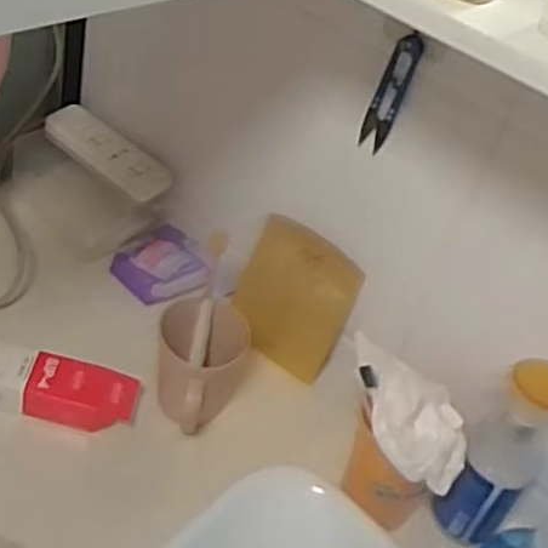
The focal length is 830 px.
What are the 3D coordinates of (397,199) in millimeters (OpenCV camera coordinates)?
(106, -68, 755)

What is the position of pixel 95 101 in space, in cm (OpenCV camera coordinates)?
(-21.3, -20.5, 96.2)

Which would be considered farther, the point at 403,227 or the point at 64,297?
the point at 64,297

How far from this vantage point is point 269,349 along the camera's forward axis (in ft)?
2.907

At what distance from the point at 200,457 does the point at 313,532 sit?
137 mm

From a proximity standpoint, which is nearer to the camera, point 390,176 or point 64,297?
point 390,176

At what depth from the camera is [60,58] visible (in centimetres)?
93.2

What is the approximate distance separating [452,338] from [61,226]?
1.402ft

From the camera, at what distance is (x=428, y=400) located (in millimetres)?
718

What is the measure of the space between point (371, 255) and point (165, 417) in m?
0.246

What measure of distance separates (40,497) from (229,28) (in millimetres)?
500

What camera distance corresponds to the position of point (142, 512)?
31.19 inches

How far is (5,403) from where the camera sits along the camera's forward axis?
778mm

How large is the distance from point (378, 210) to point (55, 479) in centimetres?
39.0

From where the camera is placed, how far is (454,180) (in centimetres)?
71.2

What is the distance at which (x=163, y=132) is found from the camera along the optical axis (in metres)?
0.932

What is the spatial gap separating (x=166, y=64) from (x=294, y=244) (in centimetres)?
24.3

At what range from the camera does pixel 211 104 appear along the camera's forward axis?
905 millimetres

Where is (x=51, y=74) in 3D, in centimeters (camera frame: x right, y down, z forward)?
(-25.8, -23.1, 92.6)

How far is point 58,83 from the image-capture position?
95.5 centimetres
